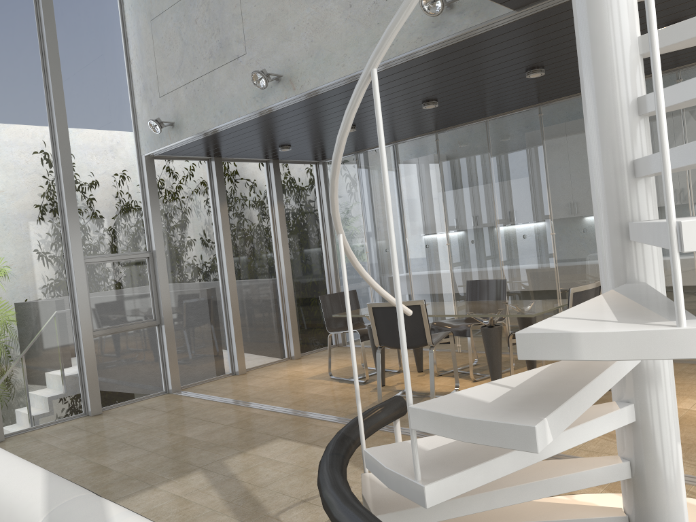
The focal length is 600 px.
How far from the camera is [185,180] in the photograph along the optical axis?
7196 mm

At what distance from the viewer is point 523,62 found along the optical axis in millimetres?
4681

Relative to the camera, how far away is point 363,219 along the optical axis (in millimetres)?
8205

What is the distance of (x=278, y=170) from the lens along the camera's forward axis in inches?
318

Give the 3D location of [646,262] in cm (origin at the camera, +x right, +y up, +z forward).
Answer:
(97, -1, 196)

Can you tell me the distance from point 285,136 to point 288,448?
11.4ft

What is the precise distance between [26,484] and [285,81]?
12.2 feet

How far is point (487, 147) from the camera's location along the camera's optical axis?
22.5 ft

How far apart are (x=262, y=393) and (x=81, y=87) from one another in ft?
12.3

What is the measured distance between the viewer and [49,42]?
6.05 m

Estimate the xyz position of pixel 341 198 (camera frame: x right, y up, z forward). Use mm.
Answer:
(-91, 878, 8509)

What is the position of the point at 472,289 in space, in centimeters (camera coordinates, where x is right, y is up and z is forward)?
(134, -31, 649)

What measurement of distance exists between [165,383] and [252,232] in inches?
86.4

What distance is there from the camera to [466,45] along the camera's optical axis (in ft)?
13.4

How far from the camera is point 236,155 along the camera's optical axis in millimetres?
7447

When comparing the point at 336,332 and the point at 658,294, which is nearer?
the point at 658,294

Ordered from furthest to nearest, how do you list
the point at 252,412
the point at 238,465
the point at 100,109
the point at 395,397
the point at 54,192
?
the point at 100,109 → the point at 54,192 → the point at 252,412 → the point at 238,465 → the point at 395,397

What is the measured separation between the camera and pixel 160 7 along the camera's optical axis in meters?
6.20

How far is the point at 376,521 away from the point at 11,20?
6293 millimetres

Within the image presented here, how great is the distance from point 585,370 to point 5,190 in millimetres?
5776

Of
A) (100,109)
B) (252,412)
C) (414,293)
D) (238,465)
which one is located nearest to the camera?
(238,465)

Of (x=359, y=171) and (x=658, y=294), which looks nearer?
(x=658, y=294)
